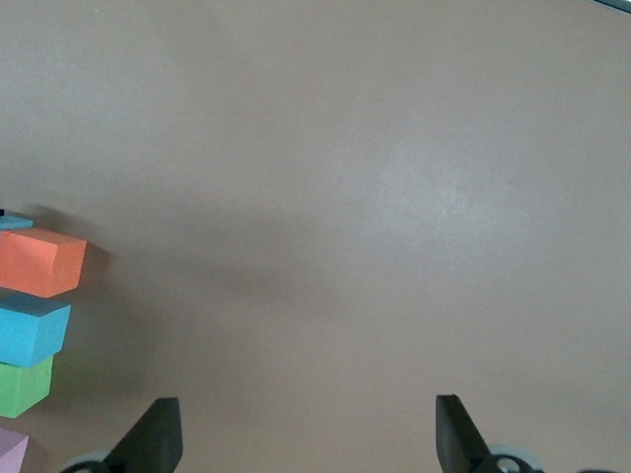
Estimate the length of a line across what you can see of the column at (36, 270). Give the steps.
Actual size ≈ 7.3 cm
Edge pixels: (32, 294), (44, 230)
Apparent size = √((44 - 32)² + (294 - 230)²) = 65 px
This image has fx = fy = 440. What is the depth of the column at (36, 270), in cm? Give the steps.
Depth = focal length × actual size / apparent size = 440 × 7.3 / 65 = 49.4 cm
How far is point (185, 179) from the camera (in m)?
0.508
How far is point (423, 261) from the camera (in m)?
0.525
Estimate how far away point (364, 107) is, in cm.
50.7
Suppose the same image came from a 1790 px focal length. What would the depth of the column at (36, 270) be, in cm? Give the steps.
Depth = focal length × actual size / apparent size = 1790 × 7.3 / 65 = 201.0 cm
